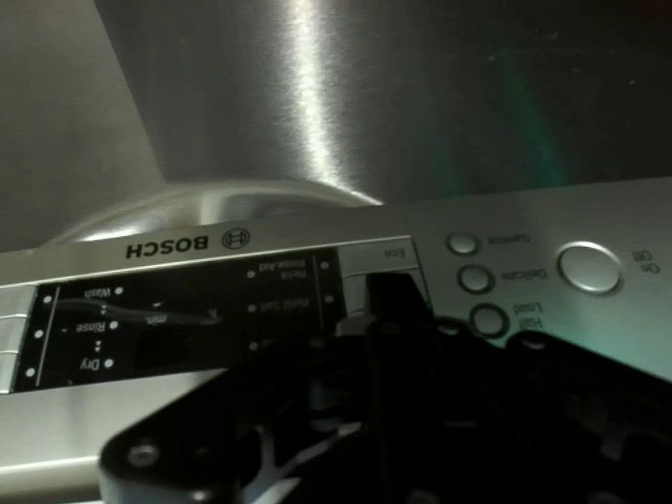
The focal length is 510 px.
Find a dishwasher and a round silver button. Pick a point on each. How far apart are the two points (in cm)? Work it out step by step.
Dishwasher: at (234, 84), depth ≈ 33.4 cm
Round silver button: at (589, 268), depth ≈ 18.6 cm
Offset across the image ≈ 18.5 cm
Depth offset = 33.4 − 18.6 = 14.8 cm
Straight-line distance = √(offset across the image² + depth offset²) = √(18.5² + 14.8²) = 23.7 cm
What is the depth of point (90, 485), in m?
0.078
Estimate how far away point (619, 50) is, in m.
0.308
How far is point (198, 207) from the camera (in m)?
0.253
